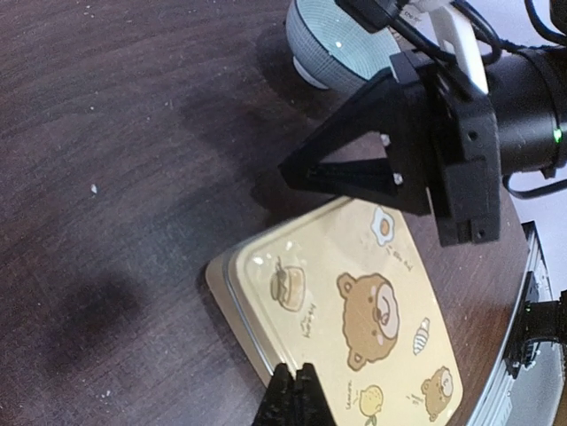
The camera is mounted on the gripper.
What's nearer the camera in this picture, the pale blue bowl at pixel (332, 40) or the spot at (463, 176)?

spot at (463, 176)

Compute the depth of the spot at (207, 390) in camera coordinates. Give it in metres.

0.15

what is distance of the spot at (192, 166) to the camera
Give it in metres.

0.18

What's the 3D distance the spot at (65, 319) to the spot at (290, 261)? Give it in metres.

0.12

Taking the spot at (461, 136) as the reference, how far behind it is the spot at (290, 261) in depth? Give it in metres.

0.05

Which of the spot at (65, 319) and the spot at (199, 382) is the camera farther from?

spot at (199, 382)

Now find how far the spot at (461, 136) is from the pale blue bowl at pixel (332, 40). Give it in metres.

0.21

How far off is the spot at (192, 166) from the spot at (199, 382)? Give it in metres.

0.13

